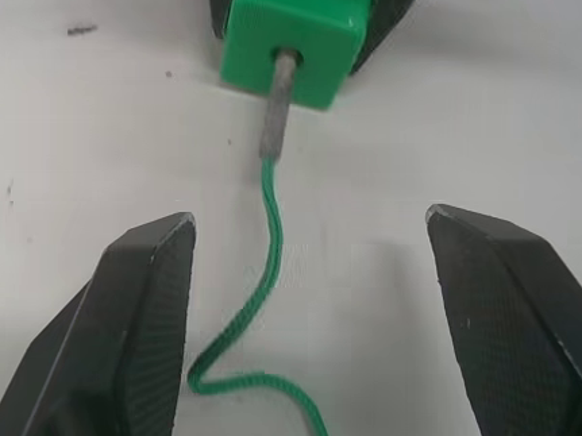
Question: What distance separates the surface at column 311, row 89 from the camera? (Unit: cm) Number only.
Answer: 12.1

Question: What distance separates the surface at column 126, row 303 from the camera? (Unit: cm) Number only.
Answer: 6.7

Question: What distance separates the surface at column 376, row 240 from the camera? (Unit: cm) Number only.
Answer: 11.5

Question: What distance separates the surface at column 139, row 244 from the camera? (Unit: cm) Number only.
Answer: 7.6

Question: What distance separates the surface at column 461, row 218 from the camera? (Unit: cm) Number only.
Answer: 9.0

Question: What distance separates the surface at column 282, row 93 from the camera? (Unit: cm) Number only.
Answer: 11.4

